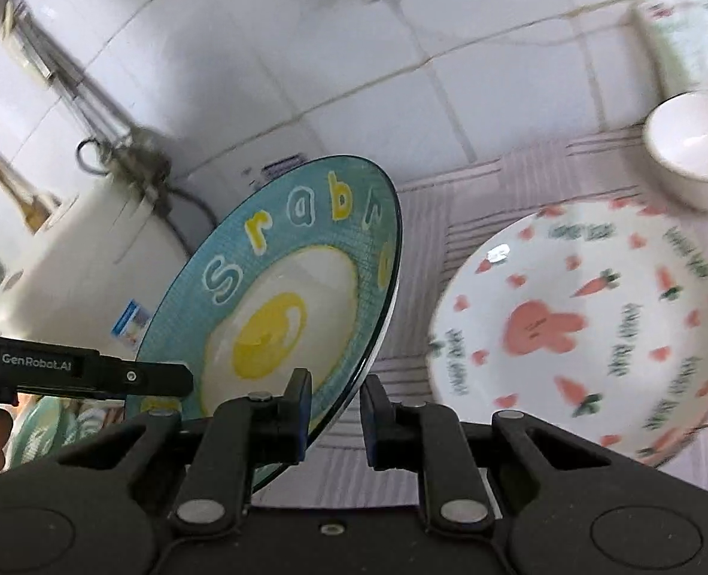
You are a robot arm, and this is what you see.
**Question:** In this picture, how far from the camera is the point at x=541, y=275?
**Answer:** 29.7 cm

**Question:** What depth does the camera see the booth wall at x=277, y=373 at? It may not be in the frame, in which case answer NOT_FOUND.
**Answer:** NOT_FOUND

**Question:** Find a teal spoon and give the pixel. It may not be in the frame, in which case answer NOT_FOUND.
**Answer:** NOT_FOUND

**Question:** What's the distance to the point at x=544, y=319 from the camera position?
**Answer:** 27.7 cm

